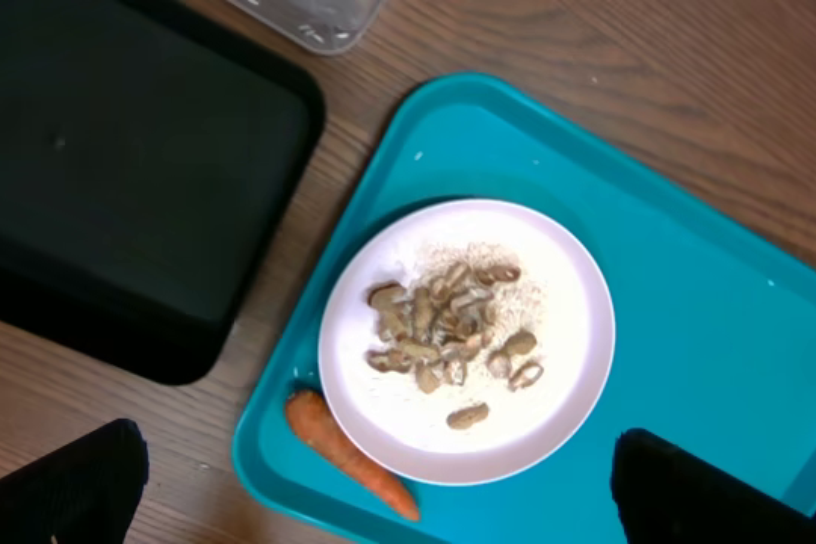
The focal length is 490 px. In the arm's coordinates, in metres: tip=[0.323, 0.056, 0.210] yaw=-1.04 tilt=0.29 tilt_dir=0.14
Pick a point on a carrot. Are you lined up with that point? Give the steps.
Carrot: at (310, 417)
Spot straight below the gripper: (341, 263)
Offset right in the picture ≈ -0.019 m
Offset up in the picture ≈ -0.090 m
Picture right, in the arm's axes = (cos(yaw), sin(yaw)) = (cos(-1.04), sin(-1.04)) = (0.506, -0.862)
Picture up, in the arm's axes = (-sin(yaw), cos(yaw)) = (0.862, 0.506)
Move = offset right × picture right + offset up × picture up = -0.019 × (0.506, -0.862) + (-0.090) × (0.862, 0.506) = (-0.087, -0.029) m
Target = tip + move = (0.323, 0.056) + (-0.087, -0.029) = (0.236, 0.027) m
Distance to move = √((-0.087)² + (-0.029)²) = 0.092 m
Lined up (within 0.02 m)? 0.092 ≥ 0.02, so no
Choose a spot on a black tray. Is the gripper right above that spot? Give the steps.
Black tray: at (109, 129)
Spot straight below the gripper: (341, 263)
Offset right in the picture ≈ -0.130 m
Offset up in the picture ≈ 0.077 m
Picture right, in the arm's axes = (cos(yaw), sin(yaw)) = (cos(-1.04), sin(-1.04)) = (0.506, -0.862)
Picture up, in the arm's axes = (-sin(yaw), cos(yaw)) = (0.862, 0.506)
Move = offset right × picture right + offset up × picture up = -0.130 × (0.506, -0.862) + 0.077 × (0.862, 0.506) = (0.001, 0.151) m
Target = tip + move = (0.323, 0.056) + (0.001, 0.151) = (0.324, 0.207) m
Distance to move = √(0.001² + 0.151²) = 0.151 m
Lined up (within 0.02 m)? 0.151 ≥ 0.02, so no
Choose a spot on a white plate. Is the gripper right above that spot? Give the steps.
White plate: at (384, 422)
Spot straight below the gripper: (341, 263)
Offset right in the picture ≈ 0.027 m
Offset up in the picture ≈ -0.105 m
Picture right, in the arm's axes = (cos(yaw), sin(yaw)) = (cos(-1.04), sin(-1.04)) = (0.506, -0.862)
Picture up, in the arm's axes = (-sin(yaw), cos(yaw)) = (0.862, 0.506)
Move = offset right × picture right + offset up × picture up = 0.027 × (0.506, -0.862) + (-0.105) × (0.862, 0.506) = (-0.077, -0.076) m
Target = tip + move = (0.323, 0.056) + (-0.077, -0.076) = (0.246, -0.020) m
Distance to move = √((-0.077)² + (-0.076)²) = 0.108 m
Lined up (within 0.02 m)? 0.108 ≥ 0.02, so no
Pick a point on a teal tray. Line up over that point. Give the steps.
Teal tray: at (736, 378)
Spot straight below the gripper: (341, 263)
Offset right in the picture ≈ 0.282 m
Offset up in the picture ≈ -0.087 m
Picture right, in the arm's axes = (cos(yaw), sin(yaw)) = (cos(-1.04), sin(-1.04)) = (0.506, -0.862)
Picture up, in the arm's axes = (-sin(yaw), cos(yaw)) = (0.862, 0.506)
Move = offset right × picture right + offset up × picture up = 0.282 × (0.506, -0.862) + (-0.087) × (0.862, 0.506) = (0.068, -0.287) m
Target = tip + move = (0.323, 0.056) + (0.068, -0.287) = (0.391, -0.231) m
Distance to move = √(0.068² + (-0.287)²) = 0.295 m
Already lined up (within 0.02 m)? 0.295 ≥ 0.02, so no
